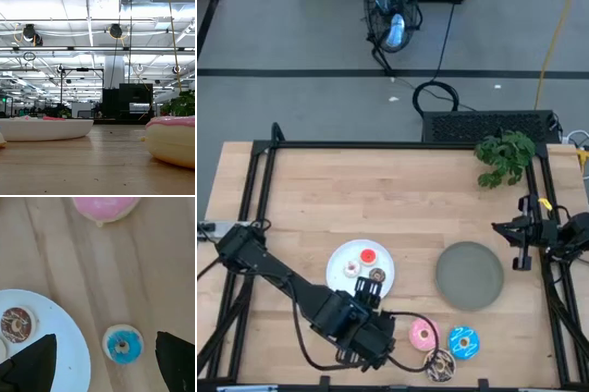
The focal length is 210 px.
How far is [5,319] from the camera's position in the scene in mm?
273

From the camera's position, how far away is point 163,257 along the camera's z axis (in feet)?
0.812

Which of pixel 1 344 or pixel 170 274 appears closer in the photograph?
pixel 170 274

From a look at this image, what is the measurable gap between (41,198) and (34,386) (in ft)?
0.813

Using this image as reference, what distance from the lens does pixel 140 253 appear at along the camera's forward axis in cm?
25.0

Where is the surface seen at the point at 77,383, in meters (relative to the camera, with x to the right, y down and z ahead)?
(-0.027, 0.120, 0.270)

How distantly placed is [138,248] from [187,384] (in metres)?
0.194

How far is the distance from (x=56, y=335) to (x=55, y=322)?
0.018 m

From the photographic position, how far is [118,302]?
0.853ft

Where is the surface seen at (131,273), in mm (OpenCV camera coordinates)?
(41, -25, 254)

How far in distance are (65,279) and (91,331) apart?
0.245ft

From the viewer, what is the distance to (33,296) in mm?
264

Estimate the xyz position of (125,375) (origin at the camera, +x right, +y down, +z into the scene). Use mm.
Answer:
(37, 107, 270)

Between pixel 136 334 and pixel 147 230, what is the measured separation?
12.3 cm

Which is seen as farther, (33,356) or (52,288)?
(52,288)

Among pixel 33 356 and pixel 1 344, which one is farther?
pixel 1 344

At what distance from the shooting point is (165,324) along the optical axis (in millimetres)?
256

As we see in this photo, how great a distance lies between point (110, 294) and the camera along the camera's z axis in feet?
0.853

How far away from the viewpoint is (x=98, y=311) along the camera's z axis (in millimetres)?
264

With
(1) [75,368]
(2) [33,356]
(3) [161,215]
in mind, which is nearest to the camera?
(2) [33,356]

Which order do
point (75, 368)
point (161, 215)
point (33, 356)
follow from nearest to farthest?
point (33, 356) → point (161, 215) → point (75, 368)

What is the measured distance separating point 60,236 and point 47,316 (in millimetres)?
104

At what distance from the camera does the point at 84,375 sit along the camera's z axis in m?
0.268
